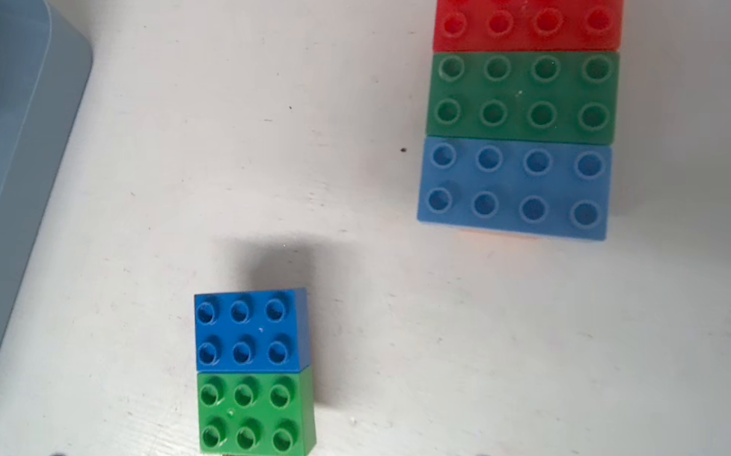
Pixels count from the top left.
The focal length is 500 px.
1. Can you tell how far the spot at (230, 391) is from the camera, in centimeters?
Its depth is about 21.2 centimeters.
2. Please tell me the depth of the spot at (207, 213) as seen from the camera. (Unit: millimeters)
258 millimeters.
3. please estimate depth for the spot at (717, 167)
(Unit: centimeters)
Approximately 22.9 centimeters.
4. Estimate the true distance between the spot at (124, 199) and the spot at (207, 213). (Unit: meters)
approx 0.054 meters
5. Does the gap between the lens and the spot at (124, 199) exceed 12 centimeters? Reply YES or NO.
YES
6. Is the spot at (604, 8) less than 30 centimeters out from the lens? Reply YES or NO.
YES
